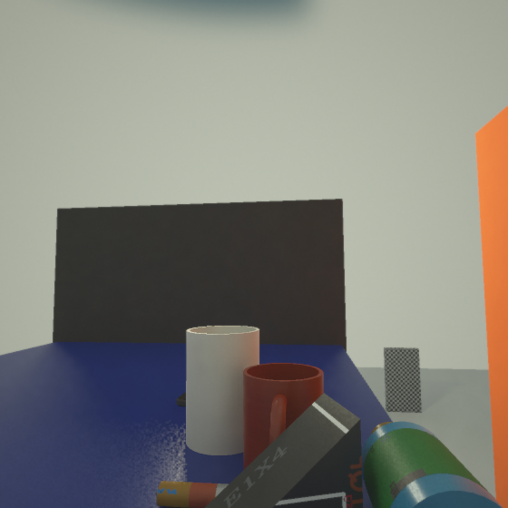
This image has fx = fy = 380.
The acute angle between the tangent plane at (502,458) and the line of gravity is 0°.
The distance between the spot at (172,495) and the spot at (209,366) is 10.5 cm.
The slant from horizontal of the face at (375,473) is 67°.
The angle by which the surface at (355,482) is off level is 90°.
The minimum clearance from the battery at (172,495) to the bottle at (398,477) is 8.3 cm.
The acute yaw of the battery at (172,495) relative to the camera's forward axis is 84°.
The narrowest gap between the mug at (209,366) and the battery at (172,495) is 6.7 cm.
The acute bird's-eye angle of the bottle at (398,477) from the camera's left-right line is 84°.
